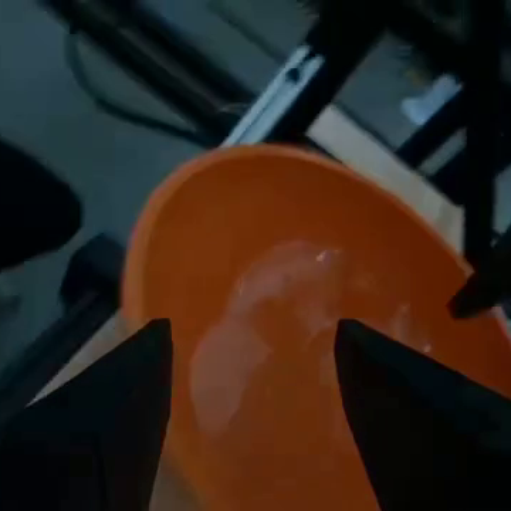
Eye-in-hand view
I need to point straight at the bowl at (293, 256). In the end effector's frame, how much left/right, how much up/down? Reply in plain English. Move the gripper 0.041 meters right and 0.044 meters down.
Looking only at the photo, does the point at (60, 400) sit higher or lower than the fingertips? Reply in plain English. In the photo, the point at (60, 400) appears lower than the fingertips.
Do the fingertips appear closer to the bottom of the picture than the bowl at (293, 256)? Yes.
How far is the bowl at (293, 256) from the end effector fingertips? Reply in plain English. Roughly 0.182 meters.
